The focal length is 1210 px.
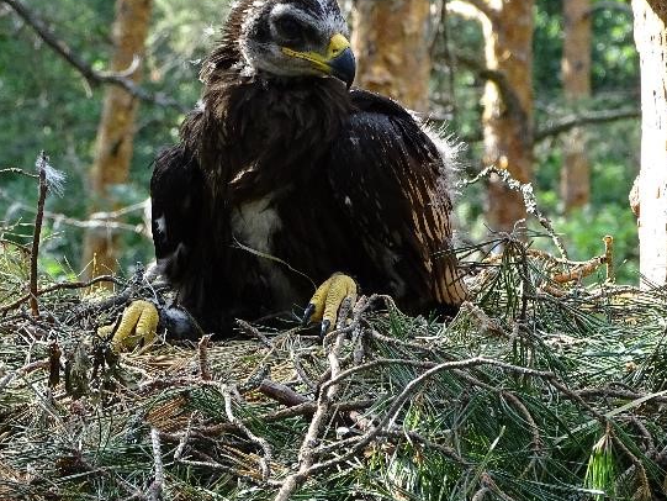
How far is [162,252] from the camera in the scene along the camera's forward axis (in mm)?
4600

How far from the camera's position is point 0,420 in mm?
3087

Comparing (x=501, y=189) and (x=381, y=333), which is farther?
(x=501, y=189)

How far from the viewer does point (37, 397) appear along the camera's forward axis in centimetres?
294

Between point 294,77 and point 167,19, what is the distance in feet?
36.2

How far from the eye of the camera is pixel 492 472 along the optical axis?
2.48 meters

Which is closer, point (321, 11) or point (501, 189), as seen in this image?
point (321, 11)

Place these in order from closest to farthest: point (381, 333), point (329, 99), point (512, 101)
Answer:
point (381, 333), point (329, 99), point (512, 101)

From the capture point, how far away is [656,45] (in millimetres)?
3939

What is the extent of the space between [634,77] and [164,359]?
20.4m

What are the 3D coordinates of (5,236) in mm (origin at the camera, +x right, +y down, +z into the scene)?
(-1375, -59, 4986)

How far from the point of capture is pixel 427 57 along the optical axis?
788cm

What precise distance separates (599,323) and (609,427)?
3.19 feet

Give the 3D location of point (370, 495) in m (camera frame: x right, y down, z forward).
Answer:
(0.07, 0.50, 2.49)

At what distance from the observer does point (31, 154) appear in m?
16.4

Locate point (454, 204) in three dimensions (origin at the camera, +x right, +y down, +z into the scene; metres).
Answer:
(0.50, -0.19, 5.02)

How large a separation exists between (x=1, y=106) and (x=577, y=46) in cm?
821

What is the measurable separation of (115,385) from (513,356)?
99 centimetres

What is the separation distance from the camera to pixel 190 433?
274 centimetres

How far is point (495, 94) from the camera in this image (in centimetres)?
1088

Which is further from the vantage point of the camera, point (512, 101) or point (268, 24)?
point (512, 101)

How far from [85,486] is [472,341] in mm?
1031

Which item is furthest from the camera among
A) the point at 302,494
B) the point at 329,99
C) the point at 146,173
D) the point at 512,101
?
the point at 146,173
